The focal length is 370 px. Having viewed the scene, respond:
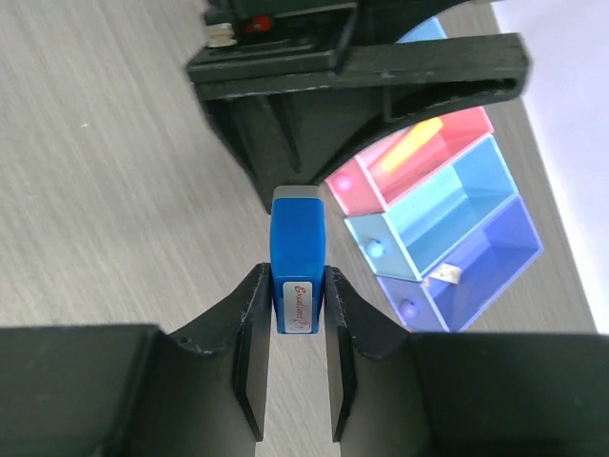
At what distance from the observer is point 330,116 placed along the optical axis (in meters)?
0.13

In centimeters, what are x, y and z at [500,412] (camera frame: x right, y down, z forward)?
(1.6, 1.5, 3.0)

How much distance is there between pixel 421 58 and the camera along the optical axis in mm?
102

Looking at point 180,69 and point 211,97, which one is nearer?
point 211,97

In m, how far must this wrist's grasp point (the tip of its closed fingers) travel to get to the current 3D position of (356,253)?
0.27

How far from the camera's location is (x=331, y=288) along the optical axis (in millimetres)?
116

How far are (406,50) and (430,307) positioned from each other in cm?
29.2

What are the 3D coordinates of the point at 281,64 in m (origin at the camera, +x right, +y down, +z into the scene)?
(-0.007, -0.047, 0.106)

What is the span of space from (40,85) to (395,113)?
323mm

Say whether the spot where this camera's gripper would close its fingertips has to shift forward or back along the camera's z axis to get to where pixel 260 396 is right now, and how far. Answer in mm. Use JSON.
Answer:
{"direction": "back", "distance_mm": 44}

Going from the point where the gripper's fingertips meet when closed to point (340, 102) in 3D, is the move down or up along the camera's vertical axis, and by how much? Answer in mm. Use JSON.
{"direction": "up", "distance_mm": 60}

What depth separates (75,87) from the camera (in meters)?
0.32

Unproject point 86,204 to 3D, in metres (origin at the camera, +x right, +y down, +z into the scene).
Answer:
(-0.187, -0.020, 0.315)

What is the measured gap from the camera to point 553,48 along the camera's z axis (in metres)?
0.47

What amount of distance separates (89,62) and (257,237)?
21.3 cm

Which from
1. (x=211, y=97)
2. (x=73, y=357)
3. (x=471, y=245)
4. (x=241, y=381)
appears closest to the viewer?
(x=73, y=357)

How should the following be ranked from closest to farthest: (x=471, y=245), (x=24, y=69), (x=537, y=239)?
(x=24, y=69), (x=537, y=239), (x=471, y=245)

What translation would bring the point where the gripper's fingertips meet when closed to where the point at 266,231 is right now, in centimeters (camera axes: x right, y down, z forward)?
(-3.6, -1.4, 22.3)

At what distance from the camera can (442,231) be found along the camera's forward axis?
1.366ft

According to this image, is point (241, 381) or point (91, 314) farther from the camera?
point (91, 314)

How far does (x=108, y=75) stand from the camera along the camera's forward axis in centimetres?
32.5

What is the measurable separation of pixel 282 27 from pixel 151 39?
274 mm

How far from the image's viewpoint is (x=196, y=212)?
1.143 feet

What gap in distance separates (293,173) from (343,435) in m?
0.10

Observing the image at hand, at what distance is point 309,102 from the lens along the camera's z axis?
0.13 metres

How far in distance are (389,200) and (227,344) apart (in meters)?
0.31
